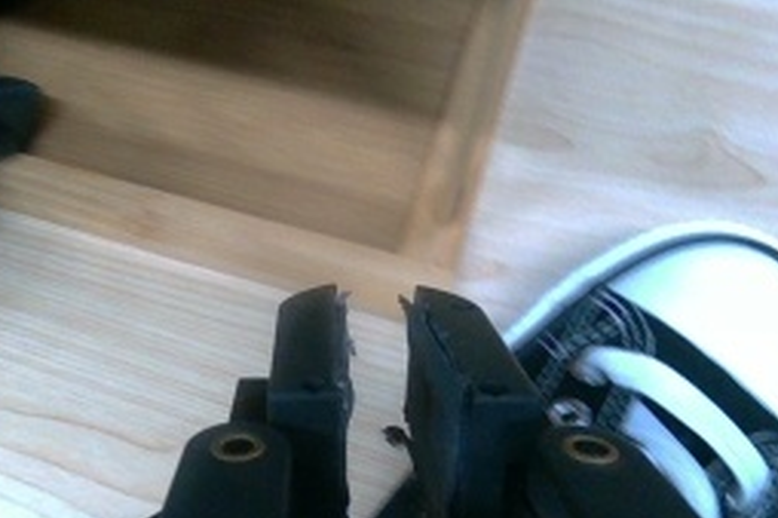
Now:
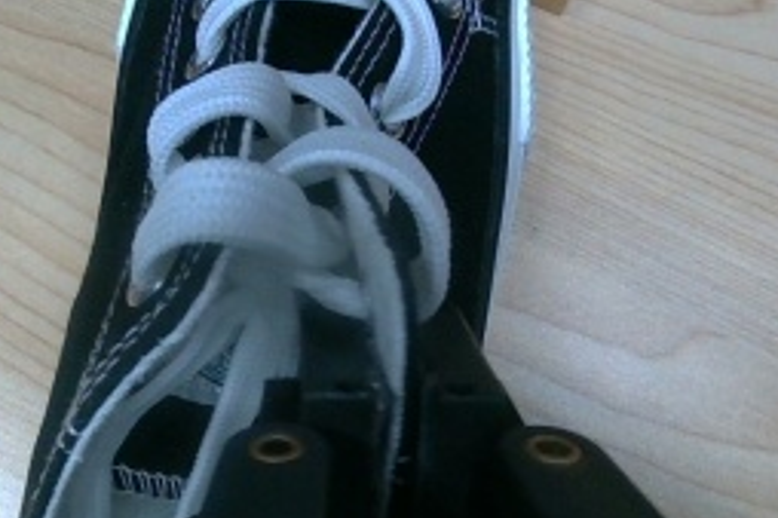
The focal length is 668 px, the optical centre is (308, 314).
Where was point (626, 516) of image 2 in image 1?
on the gripper
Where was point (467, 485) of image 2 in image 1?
on the gripper
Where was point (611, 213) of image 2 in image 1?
hidden
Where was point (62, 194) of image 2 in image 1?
out of view
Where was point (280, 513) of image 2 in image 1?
on the gripper
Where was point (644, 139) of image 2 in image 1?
hidden
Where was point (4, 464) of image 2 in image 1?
out of view
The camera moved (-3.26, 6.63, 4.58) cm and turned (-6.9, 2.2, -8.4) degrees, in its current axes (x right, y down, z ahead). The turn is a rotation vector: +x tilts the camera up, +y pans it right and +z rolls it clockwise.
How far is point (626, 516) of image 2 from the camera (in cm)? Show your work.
In image 1: it moves with the camera, so can't triangulate
Estimated depth ≈ 6.1 cm
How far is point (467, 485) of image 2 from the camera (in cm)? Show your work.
In image 1: it moves with the camera, so can't triangulate
Estimated depth ≈ 7.8 cm
